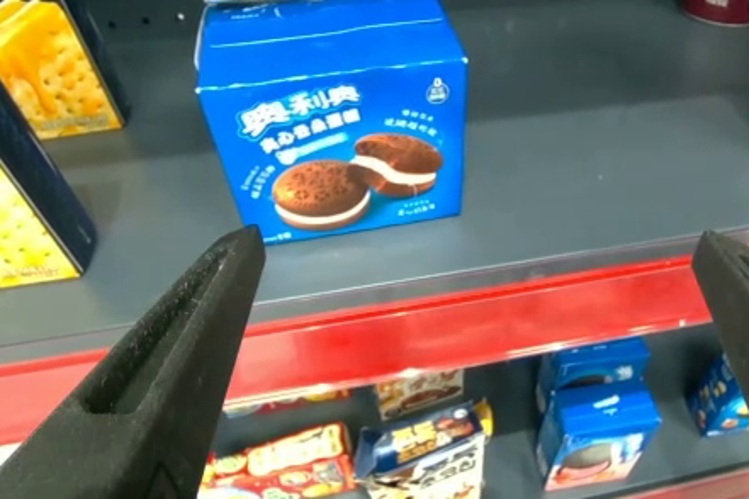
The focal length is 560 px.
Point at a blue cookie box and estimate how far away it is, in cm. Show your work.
Position in the image: (613, 358)
Endpoints: (537, 385), (649, 357)
Apparent span = sqrt((649 - 537)**2 + (385 - 357)**2) = 115 px
Physical span ~ 12.2 cm
Distance = focal length * physical span / apparent span = 560 * 12.2 / 115 = 59.4 cm
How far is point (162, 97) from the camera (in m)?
0.377
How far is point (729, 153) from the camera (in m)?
0.331
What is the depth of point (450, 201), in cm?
28.6
